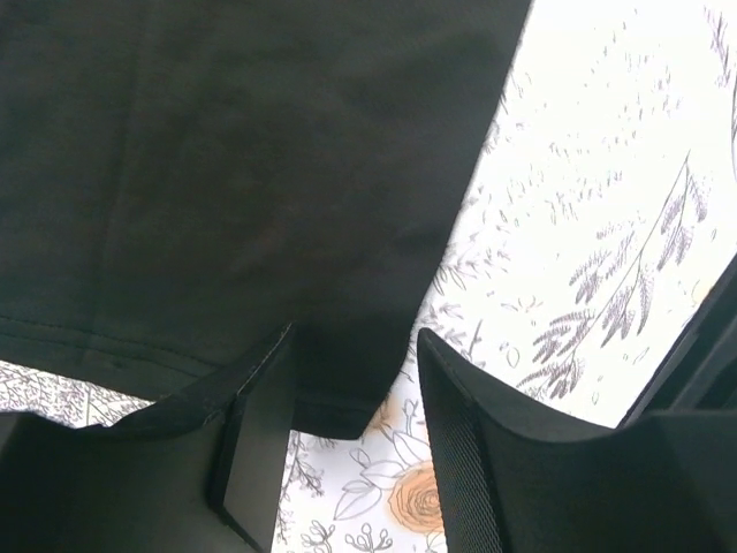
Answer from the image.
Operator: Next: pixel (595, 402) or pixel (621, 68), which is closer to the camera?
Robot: I'd say pixel (621, 68).
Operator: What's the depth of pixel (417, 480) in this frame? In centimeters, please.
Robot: That's 19.4 centimetres.
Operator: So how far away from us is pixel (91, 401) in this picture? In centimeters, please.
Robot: Maybe 17.5 centimetres.
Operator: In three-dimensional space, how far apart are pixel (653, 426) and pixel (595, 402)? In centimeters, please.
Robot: ~17.0 centimetres
